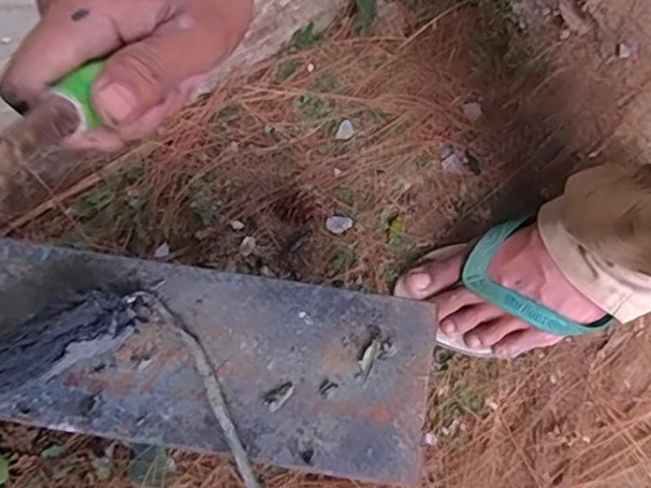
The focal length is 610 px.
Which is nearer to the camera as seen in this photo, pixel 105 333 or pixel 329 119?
pixel 105 333

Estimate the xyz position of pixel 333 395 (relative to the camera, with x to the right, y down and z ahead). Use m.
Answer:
(0.005, 0.082, 0.322)

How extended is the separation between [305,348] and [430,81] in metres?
0.368

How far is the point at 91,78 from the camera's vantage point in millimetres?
248

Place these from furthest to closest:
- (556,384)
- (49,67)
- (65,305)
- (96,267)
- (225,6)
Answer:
(556,384) > (96,267) > (65,305) > (225,6) > (49,67)

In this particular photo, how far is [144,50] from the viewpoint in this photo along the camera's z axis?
0.255m

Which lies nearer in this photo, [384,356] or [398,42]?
[384,356]

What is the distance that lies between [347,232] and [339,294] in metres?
0.223

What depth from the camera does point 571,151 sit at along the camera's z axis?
1.856 feet

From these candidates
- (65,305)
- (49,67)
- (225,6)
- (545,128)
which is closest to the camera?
(49,67)

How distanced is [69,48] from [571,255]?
373 millimetres

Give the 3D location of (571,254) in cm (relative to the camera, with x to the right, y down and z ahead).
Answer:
(19.1, 0.9, 46.4)

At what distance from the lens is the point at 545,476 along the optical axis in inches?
18.76

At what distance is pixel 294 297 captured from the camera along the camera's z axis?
13.48 inches

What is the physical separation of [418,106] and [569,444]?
0.337 metres

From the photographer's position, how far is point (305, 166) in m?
0.585

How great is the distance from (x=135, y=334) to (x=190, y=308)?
0.108 feet

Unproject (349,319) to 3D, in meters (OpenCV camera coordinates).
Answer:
(0.014, 0.042, 0.336)

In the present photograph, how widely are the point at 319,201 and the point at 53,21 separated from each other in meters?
0.343

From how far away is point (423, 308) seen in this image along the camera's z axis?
33.3 centimetres

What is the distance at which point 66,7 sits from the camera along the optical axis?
0.816 ft

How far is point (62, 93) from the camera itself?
0.777ft

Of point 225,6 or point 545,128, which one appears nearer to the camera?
point 225,6
